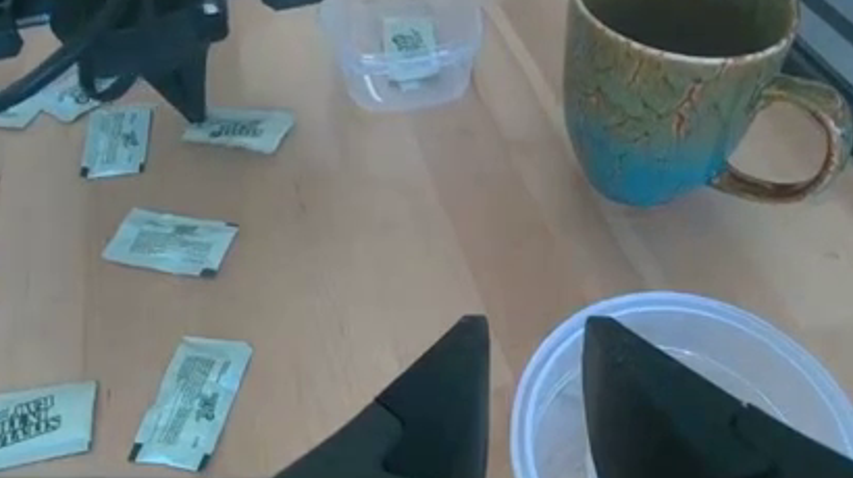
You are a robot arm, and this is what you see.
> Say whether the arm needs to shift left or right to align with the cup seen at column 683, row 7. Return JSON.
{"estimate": "right"}
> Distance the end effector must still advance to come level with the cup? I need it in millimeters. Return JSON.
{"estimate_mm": 266}
